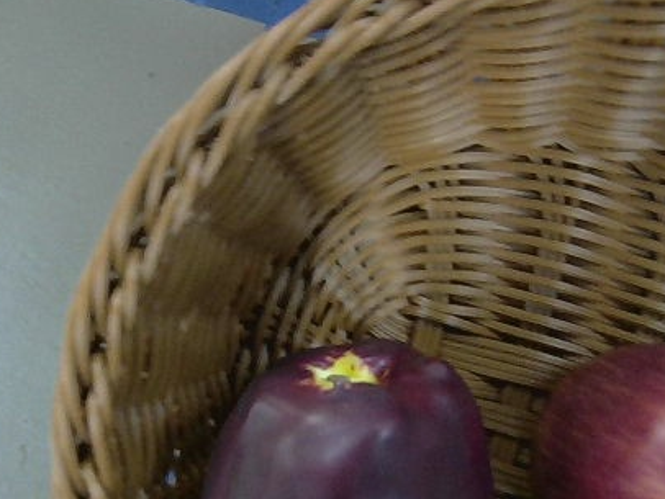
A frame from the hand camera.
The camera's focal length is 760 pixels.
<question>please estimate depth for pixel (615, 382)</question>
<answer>189 mm</answer>
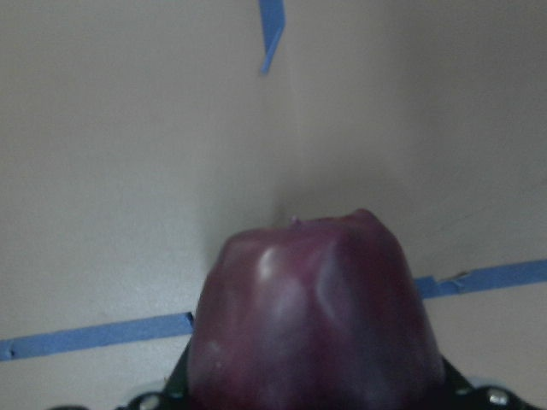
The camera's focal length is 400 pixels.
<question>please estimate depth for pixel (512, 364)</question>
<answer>177 mm</answer>
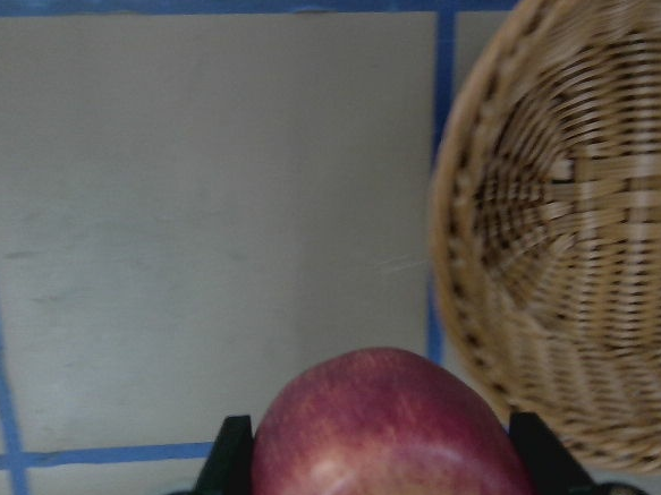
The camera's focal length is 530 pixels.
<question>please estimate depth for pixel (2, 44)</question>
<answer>248 mm</answer>
